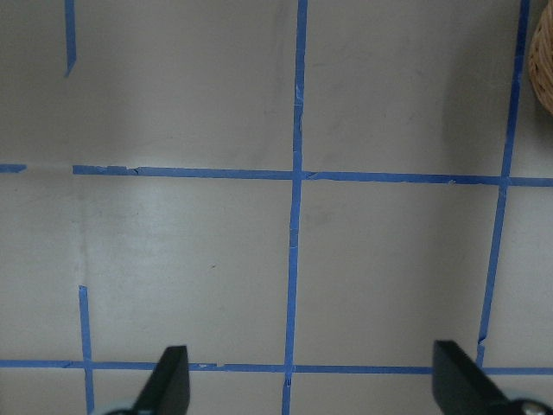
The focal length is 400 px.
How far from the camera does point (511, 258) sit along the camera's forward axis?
1.543 ft

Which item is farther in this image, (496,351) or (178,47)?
(496,351)

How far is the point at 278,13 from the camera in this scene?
415 millimetres

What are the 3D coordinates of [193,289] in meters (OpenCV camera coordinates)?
(-0.100, 0.096, 0.471)

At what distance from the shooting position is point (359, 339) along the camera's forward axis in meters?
0.486

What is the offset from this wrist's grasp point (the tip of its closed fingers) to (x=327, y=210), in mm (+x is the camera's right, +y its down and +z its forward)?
(43, -54, 295)

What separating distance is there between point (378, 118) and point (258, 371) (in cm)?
33.1

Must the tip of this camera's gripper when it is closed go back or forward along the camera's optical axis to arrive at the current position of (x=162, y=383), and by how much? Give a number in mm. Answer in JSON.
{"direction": "back", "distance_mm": 41}

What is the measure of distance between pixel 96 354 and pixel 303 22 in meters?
0.450

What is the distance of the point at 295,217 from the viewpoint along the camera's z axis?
1.497 ft

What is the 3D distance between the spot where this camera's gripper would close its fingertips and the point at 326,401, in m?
0.391

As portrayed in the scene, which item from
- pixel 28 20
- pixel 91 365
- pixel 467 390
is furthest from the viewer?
pixel 91 365

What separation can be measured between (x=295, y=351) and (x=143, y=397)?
400 mm

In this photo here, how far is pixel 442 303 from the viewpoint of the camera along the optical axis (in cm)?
48.0

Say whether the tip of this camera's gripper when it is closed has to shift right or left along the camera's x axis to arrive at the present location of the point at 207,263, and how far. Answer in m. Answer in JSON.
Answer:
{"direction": "left", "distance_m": 0.093}

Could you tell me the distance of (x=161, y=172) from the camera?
44.4cm

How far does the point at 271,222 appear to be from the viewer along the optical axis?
45.7 cm

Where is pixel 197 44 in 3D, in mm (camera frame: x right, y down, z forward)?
(-84, -170, 420)

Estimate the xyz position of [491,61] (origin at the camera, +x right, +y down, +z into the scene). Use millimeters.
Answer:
(228, -156, 428)

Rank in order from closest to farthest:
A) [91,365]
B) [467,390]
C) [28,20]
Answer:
[467,390], [28,20], [91,365]

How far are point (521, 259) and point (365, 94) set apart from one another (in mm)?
268

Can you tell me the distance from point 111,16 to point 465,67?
0.375 meters

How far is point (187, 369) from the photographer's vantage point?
145 mm

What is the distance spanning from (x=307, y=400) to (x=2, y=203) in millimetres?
427

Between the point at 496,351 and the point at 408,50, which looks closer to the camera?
the point at 408,50

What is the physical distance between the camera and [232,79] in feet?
1.400

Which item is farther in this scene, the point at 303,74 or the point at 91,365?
the point at 91,365
